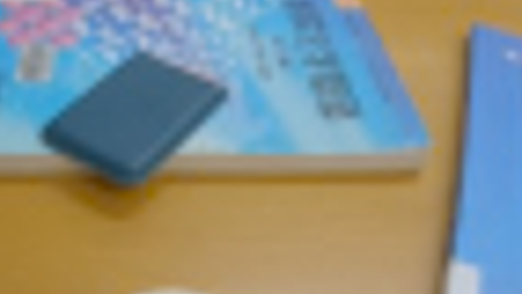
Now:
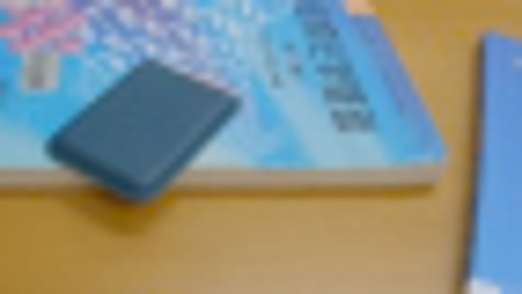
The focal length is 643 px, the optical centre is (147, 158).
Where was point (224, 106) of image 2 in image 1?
[212, 96]
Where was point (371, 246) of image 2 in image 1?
[355, 229]
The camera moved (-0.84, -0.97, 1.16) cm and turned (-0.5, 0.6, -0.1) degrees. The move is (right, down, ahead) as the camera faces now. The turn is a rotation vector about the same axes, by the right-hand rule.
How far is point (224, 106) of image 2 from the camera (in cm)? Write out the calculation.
Match in image 1: (212, 96)
Lens distortion: small
Without the rotation = (212, 96) rotated by (0.5, -0.6, 0.1) degrees = (205, 91)
Disparity in x = 205 - 224 = -19 px
Pixels from centre = 205 - 147 = 58 px
Depth = (focal length × move right - pixels from centre × move ahead) / disparity = (643 × (-0.84) - 58 × 1.16) / (-19) = (-540.12 - 67.28) / (-19) = -607.4 / (-19) = 32.0 cm
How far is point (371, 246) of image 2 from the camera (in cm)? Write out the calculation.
Match in image 1: (355, 229)
Lens distortion: too large to triangulate
Estimated depth ≈ 28.9 cm
